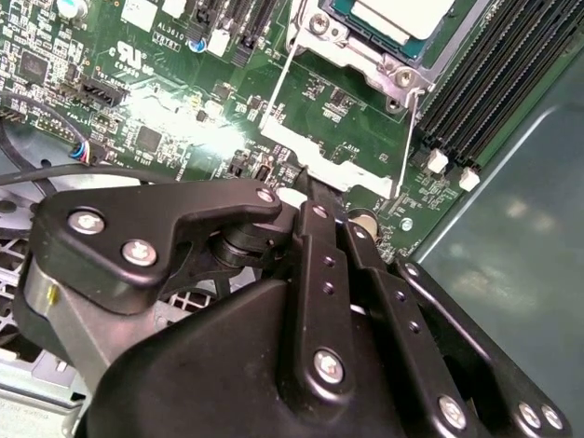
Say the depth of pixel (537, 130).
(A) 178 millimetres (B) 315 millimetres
A
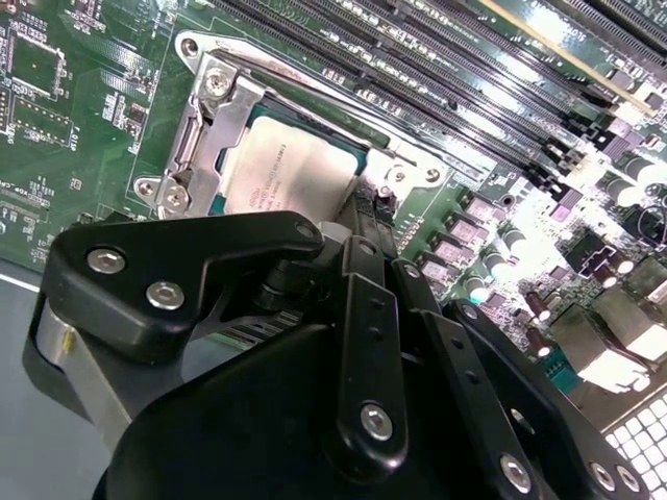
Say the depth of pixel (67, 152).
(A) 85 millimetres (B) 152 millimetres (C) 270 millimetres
B
